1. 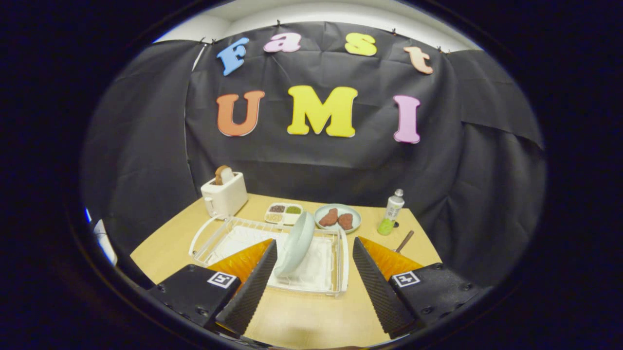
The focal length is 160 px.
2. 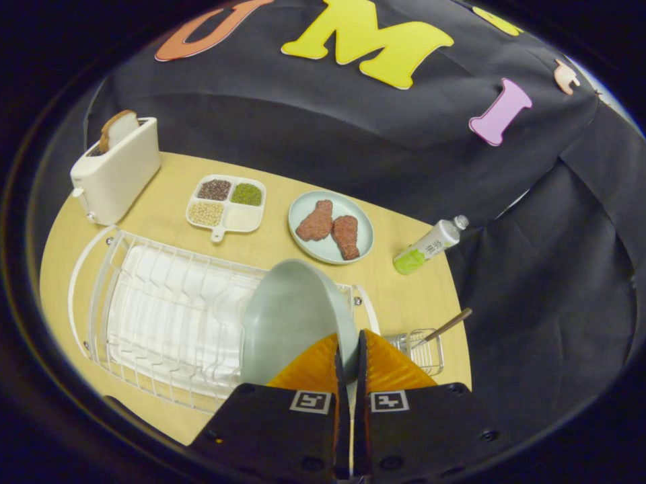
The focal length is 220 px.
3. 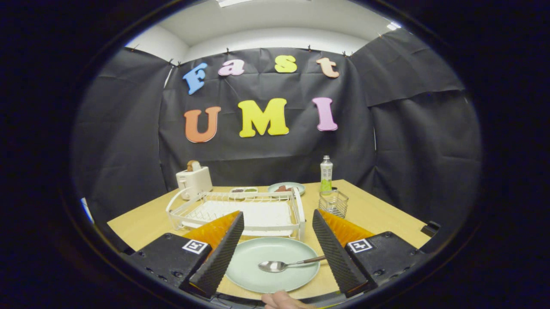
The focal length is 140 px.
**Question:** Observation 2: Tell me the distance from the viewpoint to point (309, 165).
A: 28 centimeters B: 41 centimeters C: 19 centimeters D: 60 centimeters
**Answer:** D: 60 centimeters

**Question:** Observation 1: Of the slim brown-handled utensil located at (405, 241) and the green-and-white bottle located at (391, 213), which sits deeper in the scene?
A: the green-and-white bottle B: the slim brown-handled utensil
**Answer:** A: the green-and-white bottle

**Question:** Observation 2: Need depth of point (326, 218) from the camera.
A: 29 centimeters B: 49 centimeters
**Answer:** B: 49 centimeters

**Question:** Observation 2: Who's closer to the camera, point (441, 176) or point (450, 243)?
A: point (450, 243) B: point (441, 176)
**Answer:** A: point (450, 243)

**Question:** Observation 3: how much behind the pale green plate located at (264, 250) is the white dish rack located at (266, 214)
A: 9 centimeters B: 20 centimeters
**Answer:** B: 20 centimeters

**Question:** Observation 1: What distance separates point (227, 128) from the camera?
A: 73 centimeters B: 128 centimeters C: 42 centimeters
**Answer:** A: 73 centimeters

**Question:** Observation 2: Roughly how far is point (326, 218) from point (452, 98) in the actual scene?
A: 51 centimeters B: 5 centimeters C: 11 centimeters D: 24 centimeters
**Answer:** A: 51 centimeters

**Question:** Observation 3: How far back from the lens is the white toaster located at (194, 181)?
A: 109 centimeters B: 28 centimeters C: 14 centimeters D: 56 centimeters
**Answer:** D: 56 centimeters

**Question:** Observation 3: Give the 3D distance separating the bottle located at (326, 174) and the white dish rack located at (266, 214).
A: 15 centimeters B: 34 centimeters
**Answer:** B: 34 centimeters

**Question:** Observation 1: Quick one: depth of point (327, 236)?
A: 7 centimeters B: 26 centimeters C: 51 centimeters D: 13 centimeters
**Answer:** C: 51 centimeters

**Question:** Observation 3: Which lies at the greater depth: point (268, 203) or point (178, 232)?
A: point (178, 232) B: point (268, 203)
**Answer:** B: point (268, 203)

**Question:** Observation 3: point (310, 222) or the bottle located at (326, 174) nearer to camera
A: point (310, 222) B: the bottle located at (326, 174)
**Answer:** A: point (310, 222)

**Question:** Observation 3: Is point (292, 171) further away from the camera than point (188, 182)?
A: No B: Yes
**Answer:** B: Yes

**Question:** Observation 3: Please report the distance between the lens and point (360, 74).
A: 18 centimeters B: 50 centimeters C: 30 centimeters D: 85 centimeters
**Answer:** D: 85 centimeters

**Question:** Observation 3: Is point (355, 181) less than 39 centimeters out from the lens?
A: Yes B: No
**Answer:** B: No

